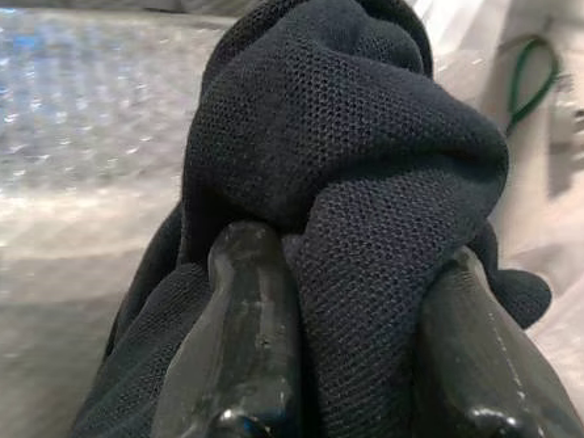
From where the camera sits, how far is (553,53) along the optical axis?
45.2 centimetres

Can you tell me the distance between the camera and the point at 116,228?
0.23 metres

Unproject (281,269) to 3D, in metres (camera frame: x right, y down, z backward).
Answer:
(-0.001, 0.007, -0.078)

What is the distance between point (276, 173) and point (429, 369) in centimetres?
3.8

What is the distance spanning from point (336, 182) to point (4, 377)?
20.5 centimetres

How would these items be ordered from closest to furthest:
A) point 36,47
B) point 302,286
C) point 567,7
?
point 302,286 < point 36,47 < point 567,7

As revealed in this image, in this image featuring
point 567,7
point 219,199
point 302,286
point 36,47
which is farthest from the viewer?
point 567,7

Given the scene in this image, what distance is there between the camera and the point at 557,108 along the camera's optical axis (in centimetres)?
46.1

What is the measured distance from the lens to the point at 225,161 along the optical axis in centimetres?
9.2

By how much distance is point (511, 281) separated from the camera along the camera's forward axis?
9.7 centimetres

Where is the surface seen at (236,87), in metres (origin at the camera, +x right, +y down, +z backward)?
(-0.009, -0.022, -0.088)

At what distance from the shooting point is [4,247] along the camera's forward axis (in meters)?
0.21

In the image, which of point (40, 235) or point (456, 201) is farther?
point (40, 235)

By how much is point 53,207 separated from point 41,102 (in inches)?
1.66

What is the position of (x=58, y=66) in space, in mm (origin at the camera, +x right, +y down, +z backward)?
(-88, -58, -197)

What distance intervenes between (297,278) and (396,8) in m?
0.06

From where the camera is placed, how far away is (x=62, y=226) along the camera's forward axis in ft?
0.71

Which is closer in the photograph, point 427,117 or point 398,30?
point 427,117

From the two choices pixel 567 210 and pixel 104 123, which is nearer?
pixel 104 123

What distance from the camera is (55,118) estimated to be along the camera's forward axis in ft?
0.66

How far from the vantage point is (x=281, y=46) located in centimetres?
8.4

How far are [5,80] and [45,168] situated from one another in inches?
1.41
